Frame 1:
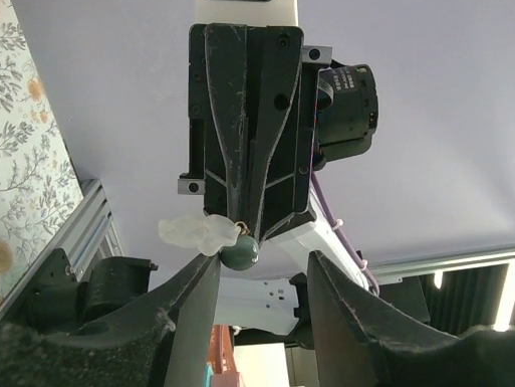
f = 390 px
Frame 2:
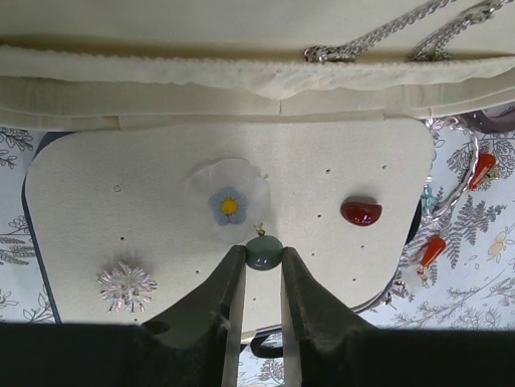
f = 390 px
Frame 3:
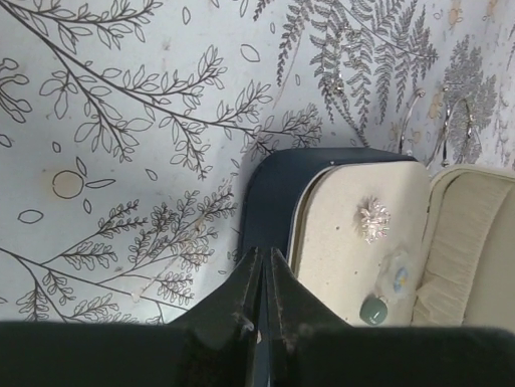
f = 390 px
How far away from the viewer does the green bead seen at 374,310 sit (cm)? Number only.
19.7
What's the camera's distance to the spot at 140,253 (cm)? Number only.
14.3
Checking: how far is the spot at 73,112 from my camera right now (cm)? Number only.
11.6
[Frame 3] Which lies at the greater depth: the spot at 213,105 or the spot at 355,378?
spot at 213,105
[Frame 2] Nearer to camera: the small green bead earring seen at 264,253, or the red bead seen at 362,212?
small green bead earring
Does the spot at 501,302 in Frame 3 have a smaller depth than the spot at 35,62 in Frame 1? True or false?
true
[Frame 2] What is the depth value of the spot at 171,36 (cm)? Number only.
8.9
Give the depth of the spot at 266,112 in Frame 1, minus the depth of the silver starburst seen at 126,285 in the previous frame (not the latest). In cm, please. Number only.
4.3
